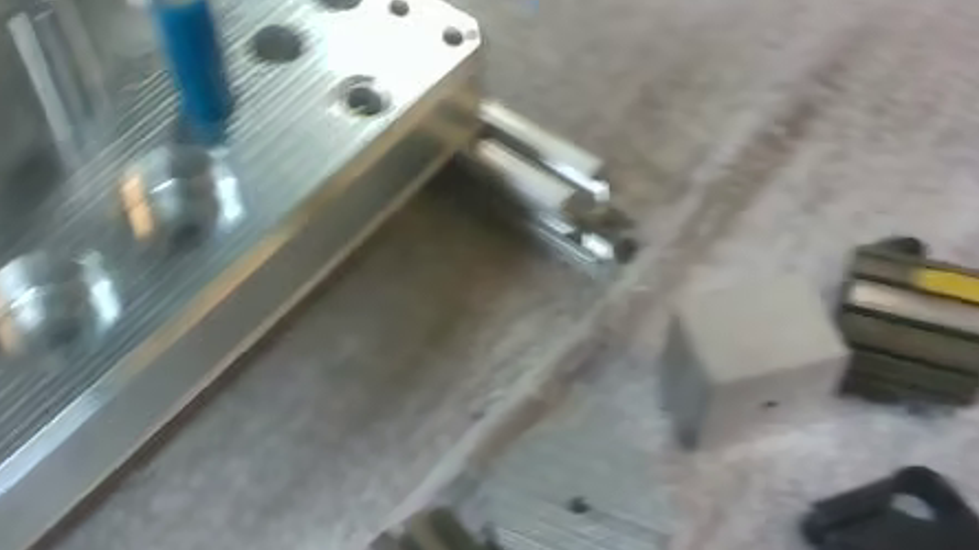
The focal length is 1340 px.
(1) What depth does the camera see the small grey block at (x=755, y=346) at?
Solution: 36.2 cm
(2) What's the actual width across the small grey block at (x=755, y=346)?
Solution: 5.0 cm
